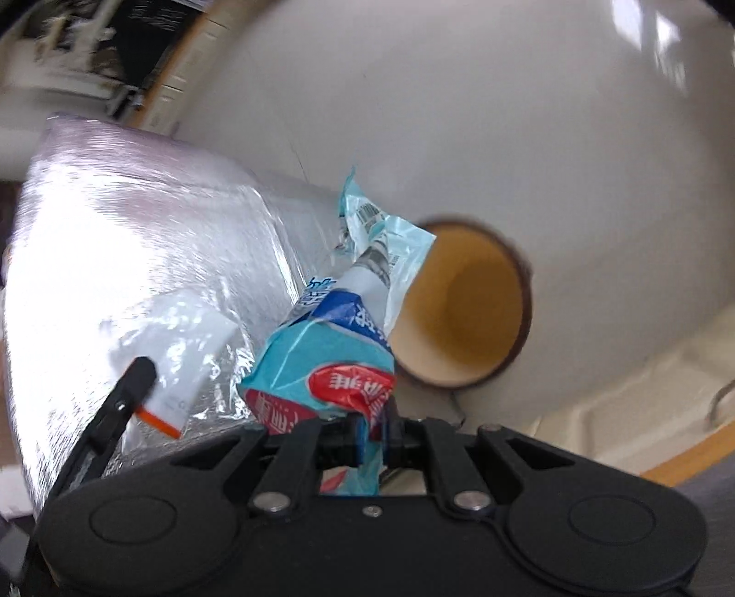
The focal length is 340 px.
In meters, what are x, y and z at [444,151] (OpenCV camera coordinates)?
(0.161, -0.392, 0.725)

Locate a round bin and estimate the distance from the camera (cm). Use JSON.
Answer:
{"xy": [464, 307], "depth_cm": 66.2}

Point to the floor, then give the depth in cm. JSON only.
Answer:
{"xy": [460, 115], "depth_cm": 69.7}

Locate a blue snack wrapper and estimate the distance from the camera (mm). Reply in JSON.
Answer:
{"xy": [331, 349], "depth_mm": 125}

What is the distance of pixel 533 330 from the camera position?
63.7 cm

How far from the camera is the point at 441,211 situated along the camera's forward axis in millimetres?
739

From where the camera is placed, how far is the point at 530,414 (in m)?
0.639

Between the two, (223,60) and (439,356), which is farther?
(223,60)

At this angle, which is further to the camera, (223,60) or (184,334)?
(223,60)

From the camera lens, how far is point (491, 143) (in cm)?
66.2

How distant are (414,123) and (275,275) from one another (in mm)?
563

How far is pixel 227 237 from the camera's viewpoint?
1.506ft

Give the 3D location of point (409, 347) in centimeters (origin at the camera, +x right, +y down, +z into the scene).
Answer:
(5.8, 4.9, 58.3)

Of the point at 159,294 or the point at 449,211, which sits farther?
the point at 449,211

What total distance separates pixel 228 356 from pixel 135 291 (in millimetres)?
138

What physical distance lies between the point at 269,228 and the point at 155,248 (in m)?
0.207

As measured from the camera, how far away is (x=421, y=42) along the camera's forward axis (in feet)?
2.397

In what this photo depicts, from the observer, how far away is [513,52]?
600 mm

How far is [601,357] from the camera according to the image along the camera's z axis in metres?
0.559

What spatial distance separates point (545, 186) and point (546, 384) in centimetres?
40.6
